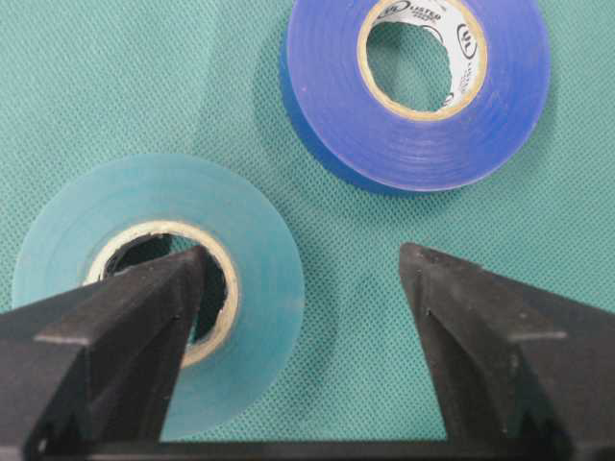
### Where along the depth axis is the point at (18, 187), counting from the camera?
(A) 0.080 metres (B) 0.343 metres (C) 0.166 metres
C

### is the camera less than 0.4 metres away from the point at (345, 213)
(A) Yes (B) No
A

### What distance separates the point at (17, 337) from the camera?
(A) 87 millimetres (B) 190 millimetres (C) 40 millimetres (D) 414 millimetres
A

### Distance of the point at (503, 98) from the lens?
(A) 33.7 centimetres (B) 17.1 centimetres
B

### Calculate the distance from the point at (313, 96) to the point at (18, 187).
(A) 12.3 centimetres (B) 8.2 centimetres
B

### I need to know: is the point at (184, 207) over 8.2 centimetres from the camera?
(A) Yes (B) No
A

